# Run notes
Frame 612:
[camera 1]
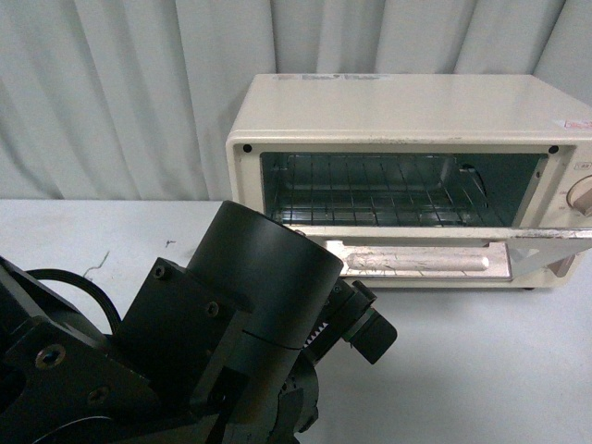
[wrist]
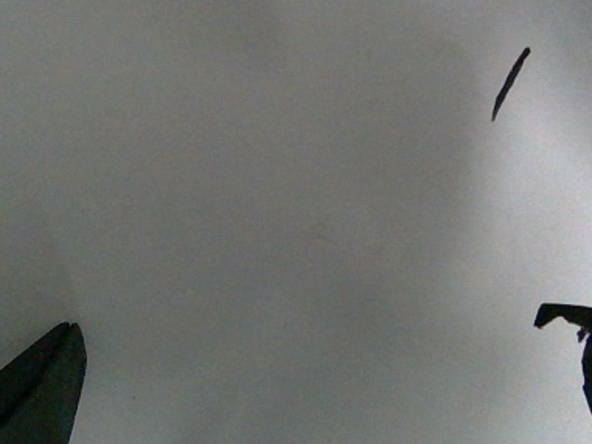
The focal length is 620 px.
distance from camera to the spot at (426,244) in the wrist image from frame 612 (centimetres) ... 15.5
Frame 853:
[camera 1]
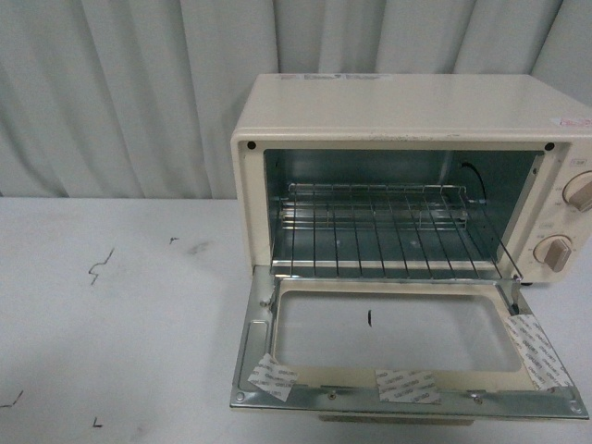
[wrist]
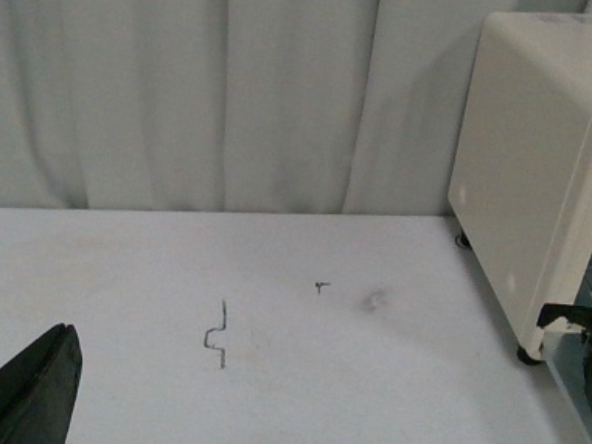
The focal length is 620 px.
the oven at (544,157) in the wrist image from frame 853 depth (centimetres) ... 39.0
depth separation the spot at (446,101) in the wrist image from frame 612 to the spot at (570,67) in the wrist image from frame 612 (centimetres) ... 3.3
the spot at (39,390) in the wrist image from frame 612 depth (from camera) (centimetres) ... 8.1
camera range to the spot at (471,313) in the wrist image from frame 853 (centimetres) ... 50.0
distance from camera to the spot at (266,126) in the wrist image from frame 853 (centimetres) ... 53.8
